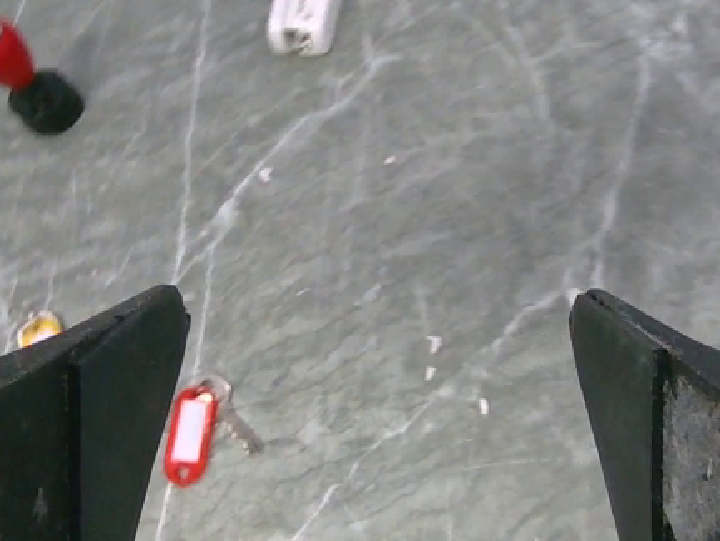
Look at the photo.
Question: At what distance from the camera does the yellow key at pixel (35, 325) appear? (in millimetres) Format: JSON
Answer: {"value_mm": 389}

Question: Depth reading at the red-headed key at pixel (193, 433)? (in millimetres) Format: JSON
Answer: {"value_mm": 345}

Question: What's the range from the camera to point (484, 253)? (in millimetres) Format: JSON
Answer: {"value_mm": 359}

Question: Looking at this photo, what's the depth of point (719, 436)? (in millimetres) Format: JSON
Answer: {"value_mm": 80}

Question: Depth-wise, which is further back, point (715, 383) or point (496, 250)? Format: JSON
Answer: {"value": "point (496, 250)"}

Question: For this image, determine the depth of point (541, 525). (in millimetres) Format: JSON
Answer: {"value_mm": 306}

